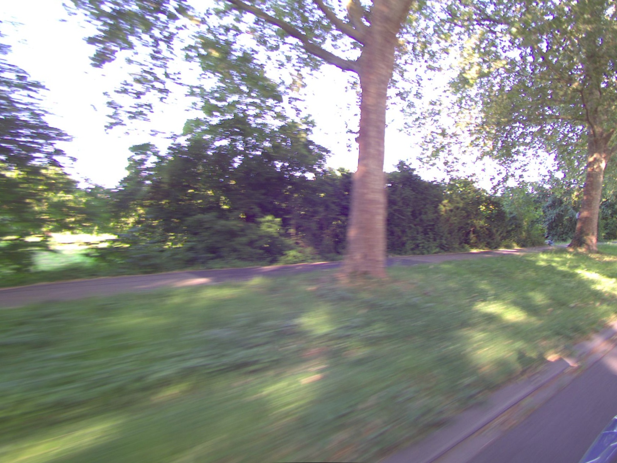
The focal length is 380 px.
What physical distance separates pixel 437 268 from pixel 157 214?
9.64 meters

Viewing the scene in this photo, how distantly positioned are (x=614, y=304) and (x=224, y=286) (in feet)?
22.9

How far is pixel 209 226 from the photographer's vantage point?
1418 centimetres

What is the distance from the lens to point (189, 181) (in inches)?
607

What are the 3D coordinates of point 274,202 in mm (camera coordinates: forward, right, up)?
(15440, -1369, 1118)

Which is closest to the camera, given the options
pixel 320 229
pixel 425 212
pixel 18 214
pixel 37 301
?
pixel 37 301

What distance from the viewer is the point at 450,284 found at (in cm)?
747

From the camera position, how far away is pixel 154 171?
1389 centimetres

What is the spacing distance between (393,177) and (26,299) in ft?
51.0

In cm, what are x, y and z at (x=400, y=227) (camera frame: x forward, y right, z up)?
(1835, 444, 21)

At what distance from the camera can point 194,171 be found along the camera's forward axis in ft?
49.8

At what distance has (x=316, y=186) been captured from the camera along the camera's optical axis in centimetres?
1663

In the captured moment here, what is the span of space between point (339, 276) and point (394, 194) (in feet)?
35.4

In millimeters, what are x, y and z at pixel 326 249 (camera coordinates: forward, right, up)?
(15001, 732, -664)

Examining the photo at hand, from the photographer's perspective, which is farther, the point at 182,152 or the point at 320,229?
the point at 320,229

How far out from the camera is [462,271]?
989 centimetres

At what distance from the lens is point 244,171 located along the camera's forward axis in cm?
1519

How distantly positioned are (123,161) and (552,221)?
36.8m

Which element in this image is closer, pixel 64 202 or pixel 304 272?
pixel 304 272

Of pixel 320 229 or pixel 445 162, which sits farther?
pixel 445 162

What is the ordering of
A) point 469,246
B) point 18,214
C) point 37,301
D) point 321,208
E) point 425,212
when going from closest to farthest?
point 37,301 → point 18,214 → point 321,208 → point 425,212 → point 469,246

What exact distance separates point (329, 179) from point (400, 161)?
4174mm

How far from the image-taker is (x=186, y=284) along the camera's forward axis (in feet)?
24.8
